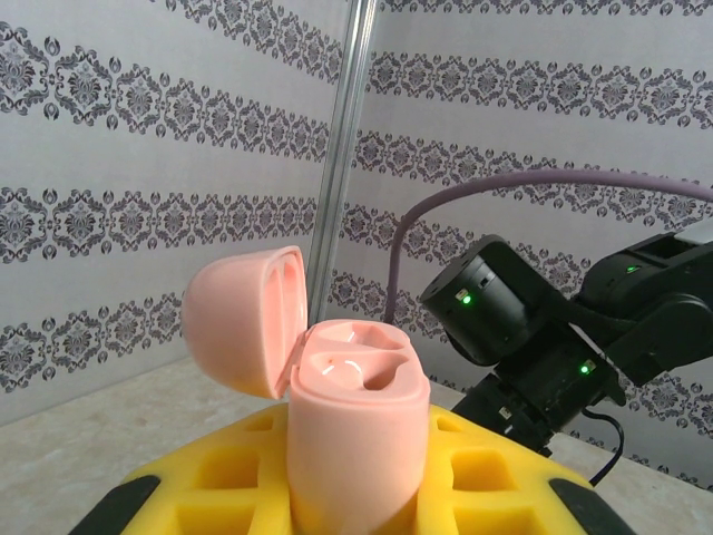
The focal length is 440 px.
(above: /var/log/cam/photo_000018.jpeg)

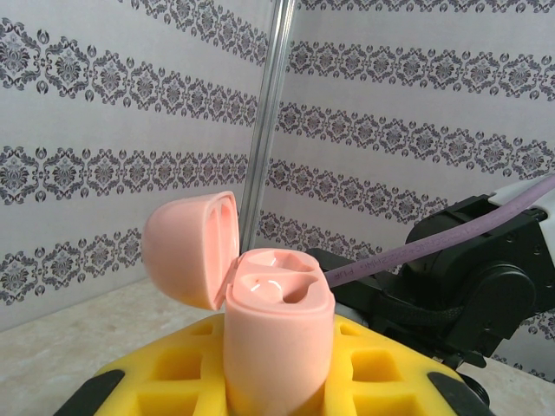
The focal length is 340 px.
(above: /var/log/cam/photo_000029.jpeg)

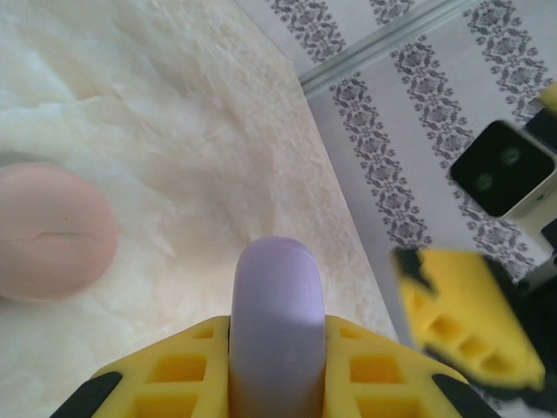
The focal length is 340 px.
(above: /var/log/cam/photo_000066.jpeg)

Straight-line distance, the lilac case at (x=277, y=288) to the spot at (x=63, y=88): 0.156 meters.
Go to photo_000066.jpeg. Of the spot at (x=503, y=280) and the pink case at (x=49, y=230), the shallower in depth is the pink case at (x=49, y=230).
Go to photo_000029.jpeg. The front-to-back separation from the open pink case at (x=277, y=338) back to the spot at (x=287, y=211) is 0.771 meters.
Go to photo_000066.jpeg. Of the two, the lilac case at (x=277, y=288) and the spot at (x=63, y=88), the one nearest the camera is the lilac case at (x=277, y=288).
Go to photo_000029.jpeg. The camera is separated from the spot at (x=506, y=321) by 0.186 meters.
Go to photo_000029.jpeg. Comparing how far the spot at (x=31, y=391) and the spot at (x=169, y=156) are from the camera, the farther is the spot at (x=169, y=156).
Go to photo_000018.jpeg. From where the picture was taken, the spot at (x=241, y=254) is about 0.681 meters away.
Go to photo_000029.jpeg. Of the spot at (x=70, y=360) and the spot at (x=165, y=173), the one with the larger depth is the spot at (x=165, y=173).
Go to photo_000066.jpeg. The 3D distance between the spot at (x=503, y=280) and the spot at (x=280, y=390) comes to 0.134 meters.
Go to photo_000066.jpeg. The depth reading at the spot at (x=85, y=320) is 0.130 meters.
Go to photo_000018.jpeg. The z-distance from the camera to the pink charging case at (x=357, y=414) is 0.058 meters.
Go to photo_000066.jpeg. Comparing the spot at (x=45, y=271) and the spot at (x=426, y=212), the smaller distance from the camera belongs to the spot at (x=45, y=271).
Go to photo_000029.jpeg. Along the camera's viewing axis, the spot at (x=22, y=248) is 0.429 meters out.
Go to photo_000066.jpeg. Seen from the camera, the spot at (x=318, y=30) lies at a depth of 0.596 meters.
